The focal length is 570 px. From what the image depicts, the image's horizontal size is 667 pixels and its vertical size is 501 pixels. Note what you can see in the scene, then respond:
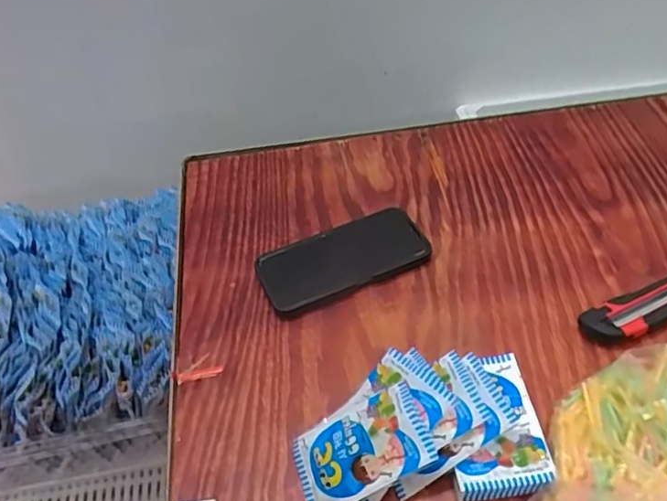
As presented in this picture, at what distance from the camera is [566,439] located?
0.409 metres

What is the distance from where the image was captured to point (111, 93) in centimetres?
70.1

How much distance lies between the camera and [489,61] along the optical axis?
3.292 feet

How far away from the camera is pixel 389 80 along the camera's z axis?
98.2cm

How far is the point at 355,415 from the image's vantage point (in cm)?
43.5

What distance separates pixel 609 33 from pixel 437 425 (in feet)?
2.943

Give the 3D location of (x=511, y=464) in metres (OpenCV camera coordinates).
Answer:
(0.127, 0.153, 0.404)

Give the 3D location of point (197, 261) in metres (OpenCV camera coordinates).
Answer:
(-0.143, 0.011, 0.603)

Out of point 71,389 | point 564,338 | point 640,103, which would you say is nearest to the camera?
point 564,338

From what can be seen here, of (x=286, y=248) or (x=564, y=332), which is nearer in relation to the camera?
(x=564, y=332)

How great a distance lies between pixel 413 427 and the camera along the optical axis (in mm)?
413

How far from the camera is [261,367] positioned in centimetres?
51.0

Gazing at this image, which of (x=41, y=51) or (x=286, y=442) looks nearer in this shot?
(x=286, y=442)

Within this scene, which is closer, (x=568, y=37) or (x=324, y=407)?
(x=324, y=407)

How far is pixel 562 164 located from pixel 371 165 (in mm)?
225

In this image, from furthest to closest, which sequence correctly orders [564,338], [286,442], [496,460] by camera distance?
[564,338]
[286,442]
[496,460]

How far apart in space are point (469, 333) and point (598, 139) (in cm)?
34.1

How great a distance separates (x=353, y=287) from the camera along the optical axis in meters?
0.553

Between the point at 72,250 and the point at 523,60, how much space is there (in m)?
0.809

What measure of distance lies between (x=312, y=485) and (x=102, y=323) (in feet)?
1.050

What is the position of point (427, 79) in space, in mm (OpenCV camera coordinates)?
(164, -296, 998)

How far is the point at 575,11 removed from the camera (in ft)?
3.156

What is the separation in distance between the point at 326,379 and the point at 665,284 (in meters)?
0.321
